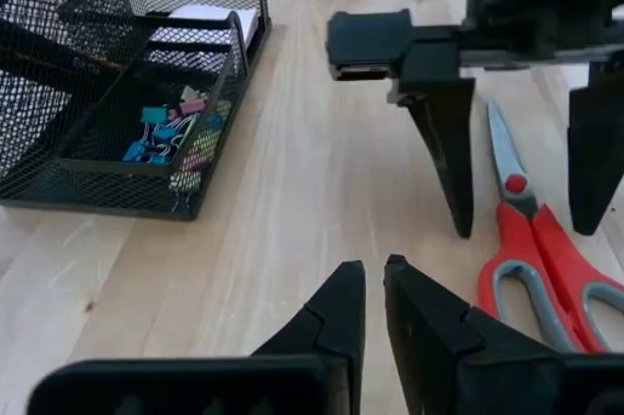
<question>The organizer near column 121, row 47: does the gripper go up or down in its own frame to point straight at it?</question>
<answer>up</answer>
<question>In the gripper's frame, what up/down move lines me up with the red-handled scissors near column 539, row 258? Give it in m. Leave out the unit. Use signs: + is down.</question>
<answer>0.030</answer>
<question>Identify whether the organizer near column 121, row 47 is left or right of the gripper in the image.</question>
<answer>left</answer>
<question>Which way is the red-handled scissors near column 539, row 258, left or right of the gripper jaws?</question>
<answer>right</answer>
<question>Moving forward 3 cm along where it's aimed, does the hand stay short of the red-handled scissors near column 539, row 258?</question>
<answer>Yep</answer>
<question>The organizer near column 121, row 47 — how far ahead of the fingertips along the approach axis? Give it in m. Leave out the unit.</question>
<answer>0.160</answer>
